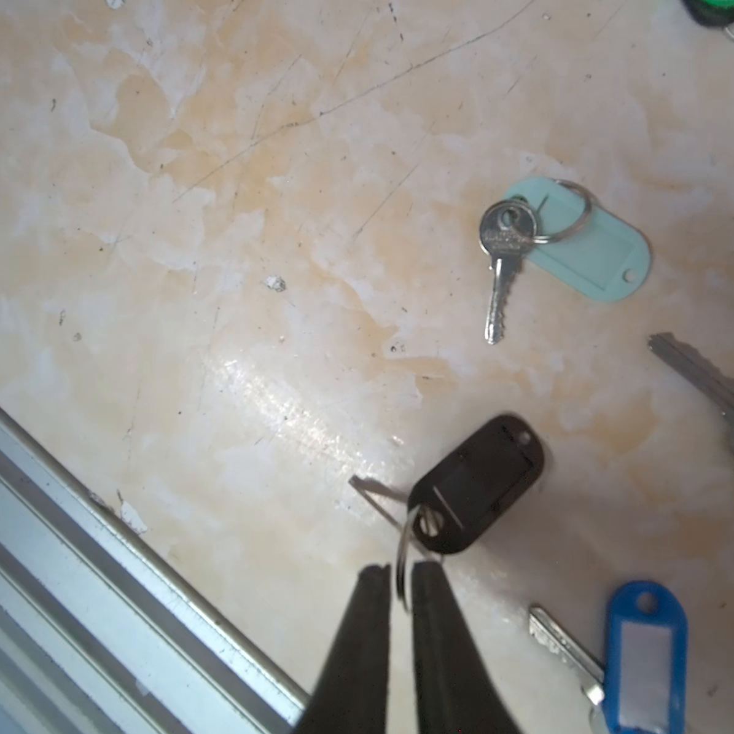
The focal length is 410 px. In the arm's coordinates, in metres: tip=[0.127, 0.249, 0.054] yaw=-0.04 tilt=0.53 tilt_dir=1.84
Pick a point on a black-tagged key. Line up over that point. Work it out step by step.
Black-tagged key: at (468, 489)
Where the gripper would land: (417, 540)
Offset right in the image ≈ 0.015 m
Offset up in the image ≈ 0.015 m
Image right, in the arm's axes = (cos(yaw), sin(yaw)) = (cos(-0.04), sin(-0.04)) = (0.999, -0.040)
Image up, in the arm's axes = (-sin(yaw), cos(yaw)) = (0.040, 0.999)
Move = offset right * image right + offset up * image up = 0.015 * (0.999, -0.040) + 0.015 * (0.040, 0.999) = (0.016, 0.014) m
Goal = tip + move = (0.127, 0.249) + (0.016, 0.014) = (0.143, 0.263) m
Distance to move = sqrt(0.016^2 + 0.014^2) = 0.021 m
Lined up before the move (within 0.02 m)? 0.021 >= 0.02, so no
